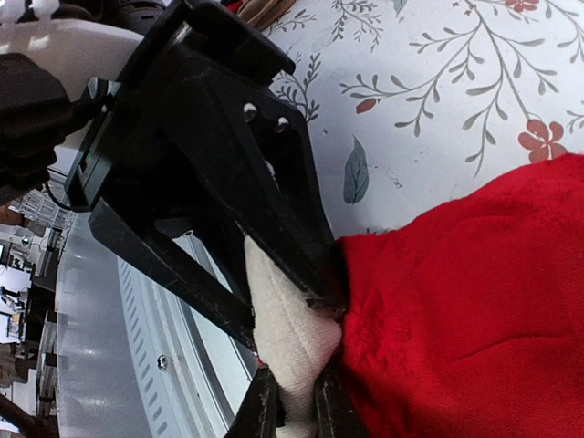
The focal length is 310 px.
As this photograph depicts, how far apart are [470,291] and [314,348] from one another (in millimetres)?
43

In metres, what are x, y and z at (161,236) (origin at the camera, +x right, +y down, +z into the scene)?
(-0.045, 0.007, 0.099)

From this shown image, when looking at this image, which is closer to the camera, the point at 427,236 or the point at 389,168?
the point at 427,236

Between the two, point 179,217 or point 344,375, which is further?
point 179,217

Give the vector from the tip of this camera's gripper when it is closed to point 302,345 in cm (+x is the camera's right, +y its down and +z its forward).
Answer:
(0.1, -1.8, -1.4)

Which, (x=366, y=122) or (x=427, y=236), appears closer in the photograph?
(x=427, y=236)

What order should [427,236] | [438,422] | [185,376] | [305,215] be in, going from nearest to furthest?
[438,422] → [427,236] → [305,215] → [185,376]

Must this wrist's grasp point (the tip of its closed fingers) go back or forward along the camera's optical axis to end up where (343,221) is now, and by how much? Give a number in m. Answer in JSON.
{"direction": "forward", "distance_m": 0.026}

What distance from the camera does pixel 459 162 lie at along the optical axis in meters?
0.094

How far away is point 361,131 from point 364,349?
0.287ft

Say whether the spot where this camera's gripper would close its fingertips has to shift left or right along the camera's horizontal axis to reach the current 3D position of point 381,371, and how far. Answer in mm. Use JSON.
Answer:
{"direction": "right", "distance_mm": 23}

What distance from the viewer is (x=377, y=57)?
0.136m

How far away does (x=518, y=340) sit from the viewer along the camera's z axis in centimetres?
5.4

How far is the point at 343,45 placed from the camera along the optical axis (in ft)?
0.513

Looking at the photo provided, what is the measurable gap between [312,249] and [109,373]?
0.853 ft

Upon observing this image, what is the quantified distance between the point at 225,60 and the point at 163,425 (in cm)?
20.0

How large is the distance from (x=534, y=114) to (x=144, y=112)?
12.5cm

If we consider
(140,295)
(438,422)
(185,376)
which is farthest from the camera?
(140,295)

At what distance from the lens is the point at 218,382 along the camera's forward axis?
135 mm

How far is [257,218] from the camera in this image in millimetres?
82

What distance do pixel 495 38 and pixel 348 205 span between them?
0.314ft

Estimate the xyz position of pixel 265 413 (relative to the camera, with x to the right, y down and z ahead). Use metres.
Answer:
(-0.007, 0.046, 0.063)

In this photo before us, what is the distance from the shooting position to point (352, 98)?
0.138 m

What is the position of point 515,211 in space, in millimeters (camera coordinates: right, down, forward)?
(56, -1, 65)

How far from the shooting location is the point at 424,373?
2.64 inches

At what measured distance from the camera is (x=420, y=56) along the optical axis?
118 mm

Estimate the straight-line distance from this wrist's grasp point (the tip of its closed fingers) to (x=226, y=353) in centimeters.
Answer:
5.7
